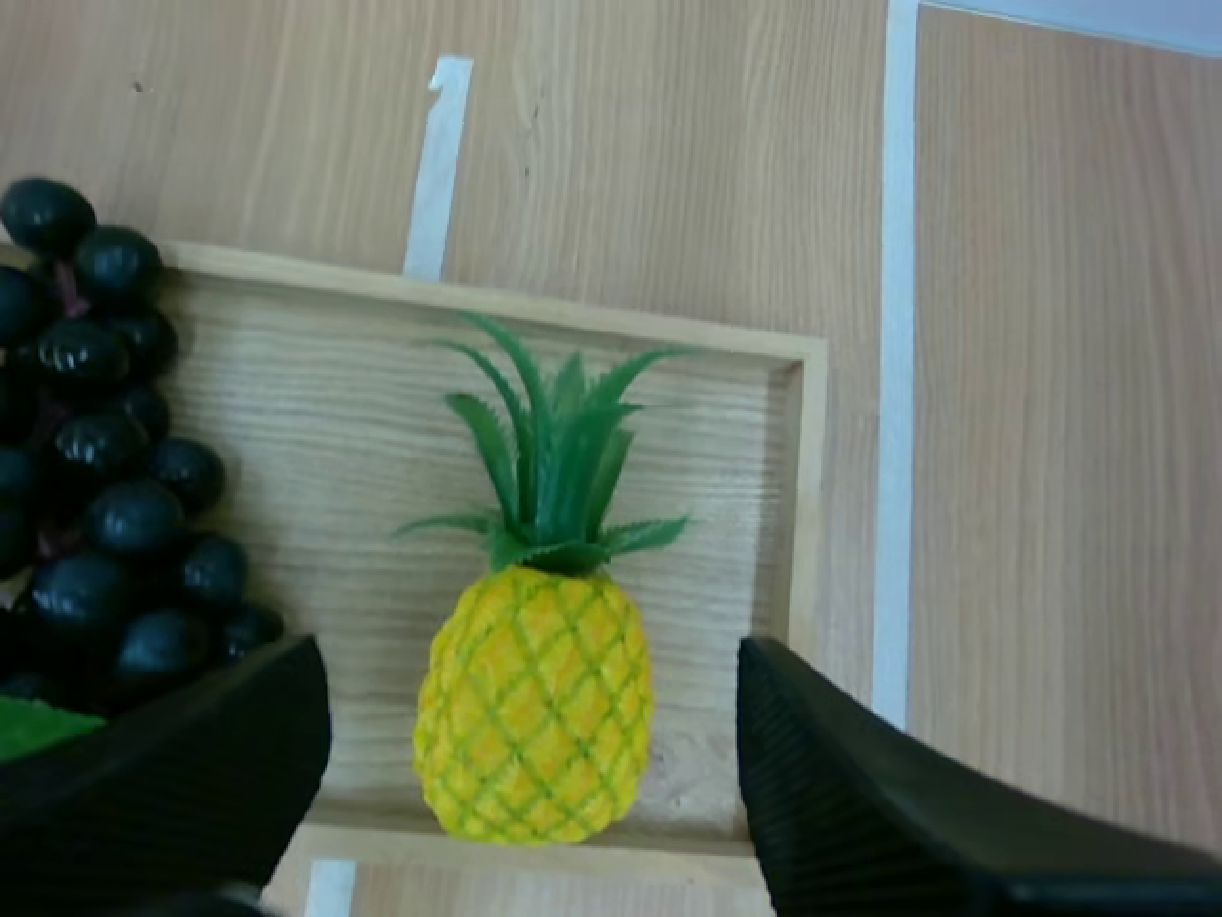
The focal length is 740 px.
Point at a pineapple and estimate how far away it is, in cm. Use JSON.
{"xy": [537, 696], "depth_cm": 16.2}
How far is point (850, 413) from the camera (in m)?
0.252
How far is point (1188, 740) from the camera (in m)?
0.247
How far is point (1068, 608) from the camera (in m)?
0.250
